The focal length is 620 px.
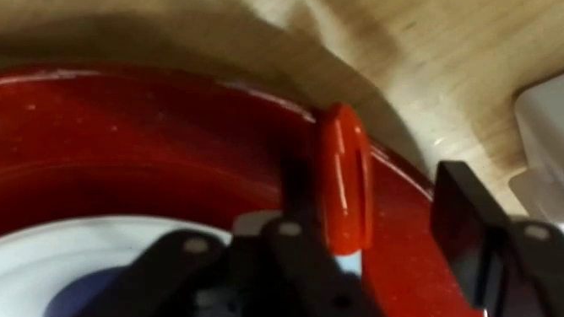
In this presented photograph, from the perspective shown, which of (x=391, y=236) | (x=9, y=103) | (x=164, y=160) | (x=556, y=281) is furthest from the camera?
(x=391, y=236)

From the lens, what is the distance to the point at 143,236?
18.3 cm

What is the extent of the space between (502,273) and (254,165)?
7.0 centimetres

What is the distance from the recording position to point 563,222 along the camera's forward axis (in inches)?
6.56

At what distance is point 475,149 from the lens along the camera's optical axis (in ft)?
0.66

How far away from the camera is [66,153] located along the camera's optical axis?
163 mm

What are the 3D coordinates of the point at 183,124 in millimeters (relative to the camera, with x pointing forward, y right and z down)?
(160, -26, -9)

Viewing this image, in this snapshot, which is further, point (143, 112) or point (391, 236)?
point (391, 236)

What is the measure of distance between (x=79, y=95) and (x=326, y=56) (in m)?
0.07

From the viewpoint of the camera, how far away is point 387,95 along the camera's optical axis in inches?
7.31

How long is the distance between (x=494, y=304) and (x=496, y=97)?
76 mm

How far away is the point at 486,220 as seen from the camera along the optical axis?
0.455 feet

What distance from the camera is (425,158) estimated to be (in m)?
0.20

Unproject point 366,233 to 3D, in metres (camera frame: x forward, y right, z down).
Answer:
(0.174, 0.023, 0.021)

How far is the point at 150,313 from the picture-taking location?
3.91 inches

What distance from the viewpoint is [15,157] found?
16.1 centimetres

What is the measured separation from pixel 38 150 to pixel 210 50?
0.173 ft

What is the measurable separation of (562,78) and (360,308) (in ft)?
0.39

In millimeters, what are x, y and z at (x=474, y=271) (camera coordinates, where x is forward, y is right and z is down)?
(146, 44, 26)

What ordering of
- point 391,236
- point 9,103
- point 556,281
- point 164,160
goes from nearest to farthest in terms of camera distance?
point 556,281 < point 9,103 < point 164,160 < point 391,236

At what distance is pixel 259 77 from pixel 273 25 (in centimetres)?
1.7

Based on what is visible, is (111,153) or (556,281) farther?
(111,153)
